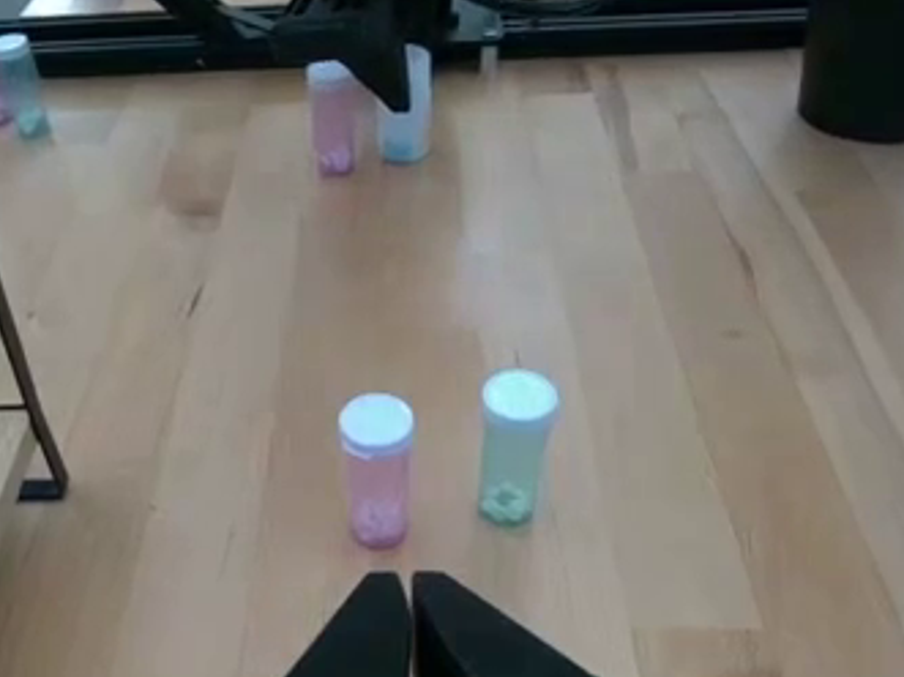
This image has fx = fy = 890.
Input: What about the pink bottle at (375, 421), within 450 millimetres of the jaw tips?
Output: yes
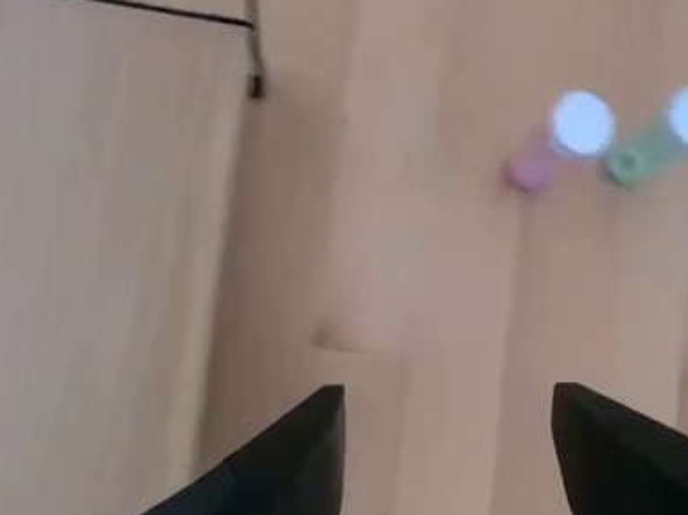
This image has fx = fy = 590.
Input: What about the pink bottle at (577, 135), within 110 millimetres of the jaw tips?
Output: no
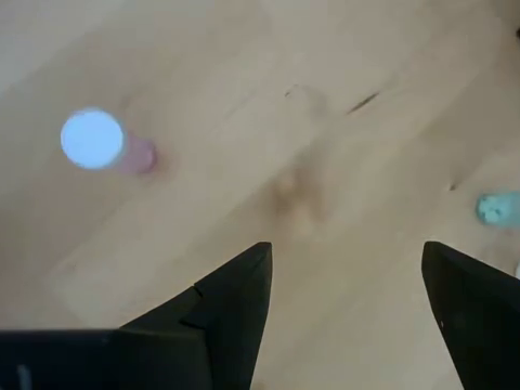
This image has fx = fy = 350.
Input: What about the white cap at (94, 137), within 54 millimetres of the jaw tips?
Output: no
